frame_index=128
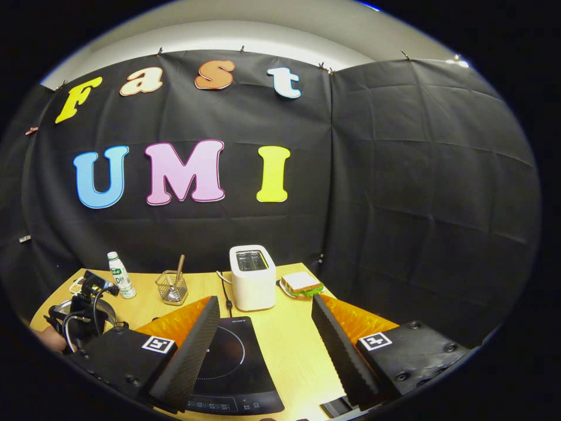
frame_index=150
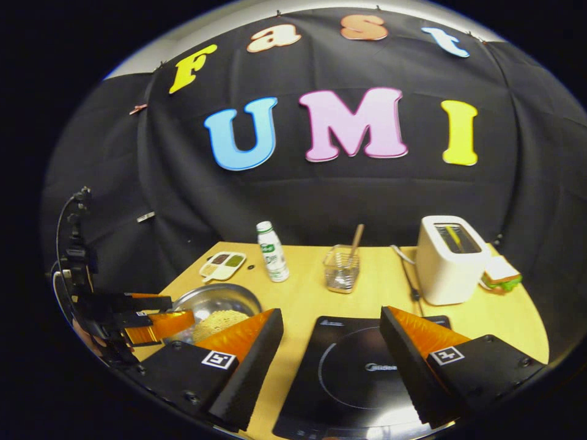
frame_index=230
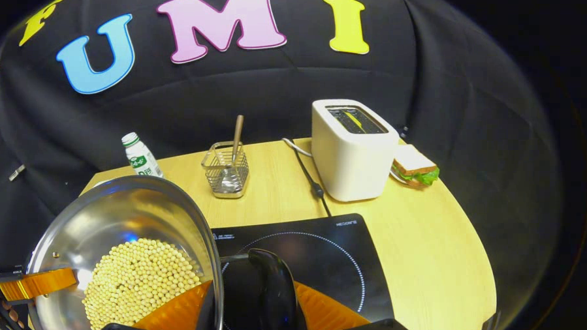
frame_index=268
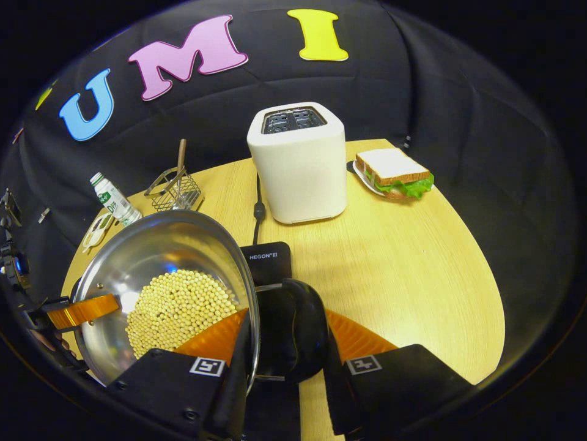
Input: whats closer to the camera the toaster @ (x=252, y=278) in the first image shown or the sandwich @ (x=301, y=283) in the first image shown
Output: the toaster
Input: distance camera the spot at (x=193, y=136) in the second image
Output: 74.7 centimeters
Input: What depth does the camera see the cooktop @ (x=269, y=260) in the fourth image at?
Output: 22.2 centimeters
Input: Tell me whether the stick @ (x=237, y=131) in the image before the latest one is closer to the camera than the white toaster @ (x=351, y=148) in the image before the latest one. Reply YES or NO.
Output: NO
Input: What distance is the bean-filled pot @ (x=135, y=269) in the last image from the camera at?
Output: 20.0 centimeters
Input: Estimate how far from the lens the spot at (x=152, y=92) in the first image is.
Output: 61.0 centimeters
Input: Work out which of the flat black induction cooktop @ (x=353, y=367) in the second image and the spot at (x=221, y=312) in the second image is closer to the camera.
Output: the flat black induction cooktop @ (x=353, y=367) in the second image
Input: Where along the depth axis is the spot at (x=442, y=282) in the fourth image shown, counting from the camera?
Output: 19.7 centimeters
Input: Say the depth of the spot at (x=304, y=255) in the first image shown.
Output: 110.9 centimeters
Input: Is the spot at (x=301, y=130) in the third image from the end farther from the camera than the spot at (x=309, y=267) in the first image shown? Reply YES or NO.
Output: NO
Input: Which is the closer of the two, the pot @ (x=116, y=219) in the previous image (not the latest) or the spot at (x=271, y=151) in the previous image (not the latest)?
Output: the pot @ (x=116, y=219) in the previous image (not the latest)
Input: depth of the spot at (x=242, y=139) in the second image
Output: 73.2 centimeters
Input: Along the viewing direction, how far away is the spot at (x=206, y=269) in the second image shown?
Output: 67.5 centimeters
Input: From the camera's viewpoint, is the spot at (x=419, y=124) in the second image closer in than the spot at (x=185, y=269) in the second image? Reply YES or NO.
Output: YES
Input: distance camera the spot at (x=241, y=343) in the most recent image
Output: 8.1 centimeters
